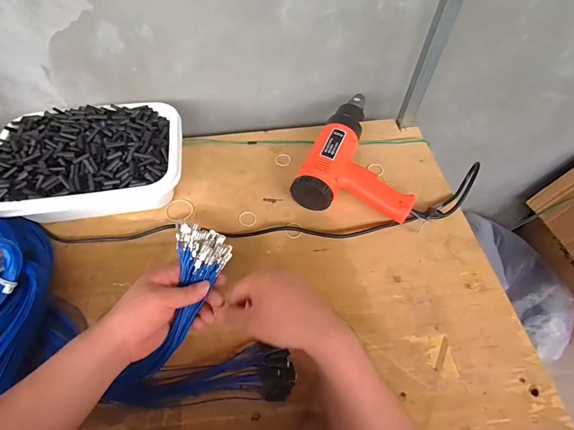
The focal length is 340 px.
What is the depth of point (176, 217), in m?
0.572
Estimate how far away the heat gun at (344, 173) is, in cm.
59.4
